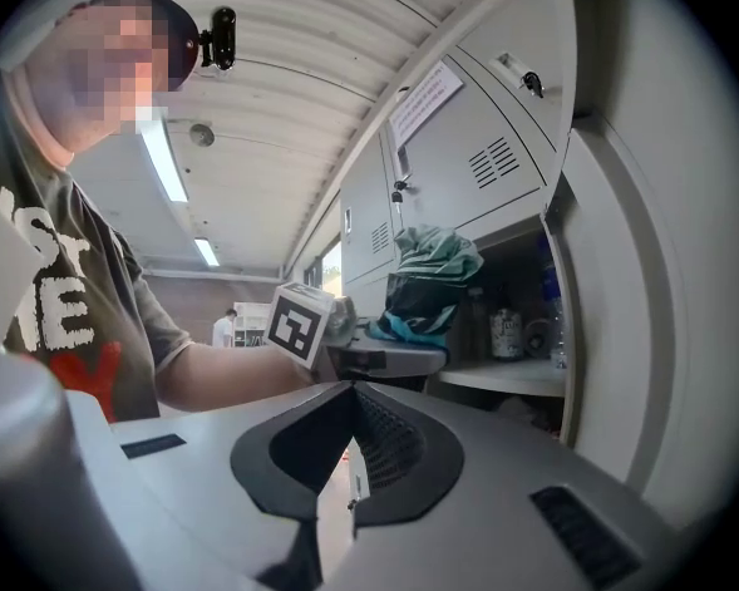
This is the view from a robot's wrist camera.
Between the umbrella at pixel (430, 279) and the can at pixel (506, 333), the one that lies farther from the camera is the can.
Between the point at (344, 231) and the point at (272, 122), the greater distance from the camera belongs to the point at (272, 122).
Depth comparison of the point at (320, 301) and the point at (247, 277): the farther is the point at (247, 277).
Between the point at (259, 123) and the point at (407, 320), the one that comes first in depth is the point at (407, 320).
Taking depth into account, the can at pixel (506, 333) and the umbrella at pixel (430, 279) are 32 cm apart.
Seen from the camera, the point at (350, 372) lies at a depth of 19 cm.
